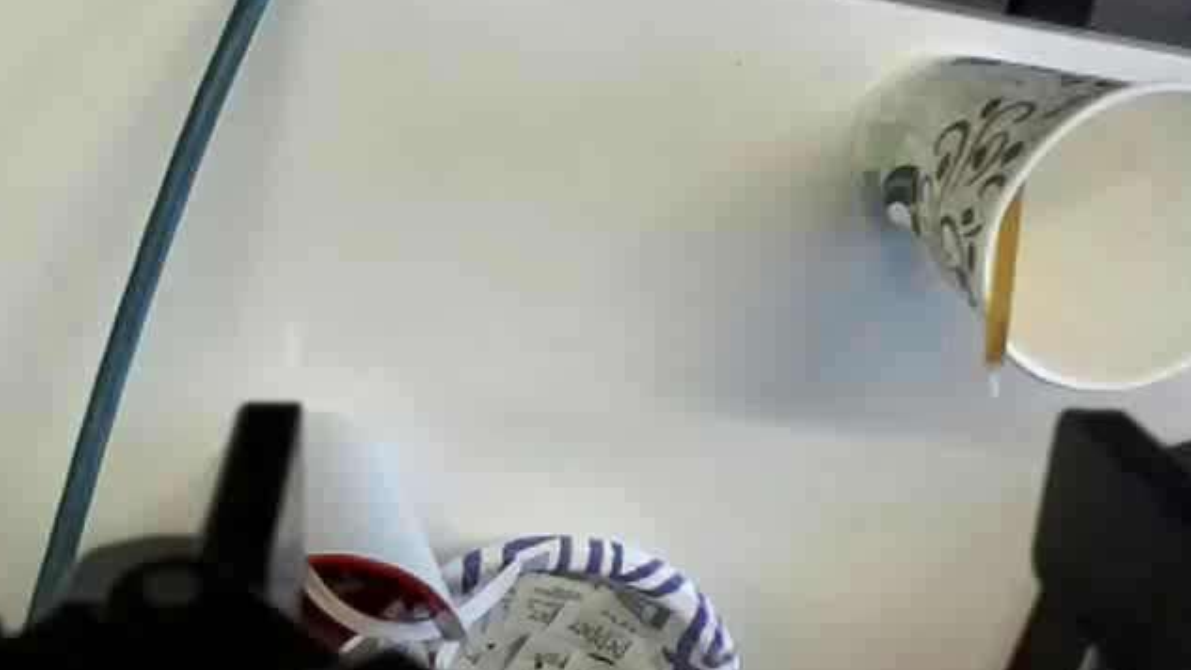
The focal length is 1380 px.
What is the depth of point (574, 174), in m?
0.460
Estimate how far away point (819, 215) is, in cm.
47.6
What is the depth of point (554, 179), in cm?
46.0
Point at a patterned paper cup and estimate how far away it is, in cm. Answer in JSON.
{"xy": [1146, 168], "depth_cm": 40.5}
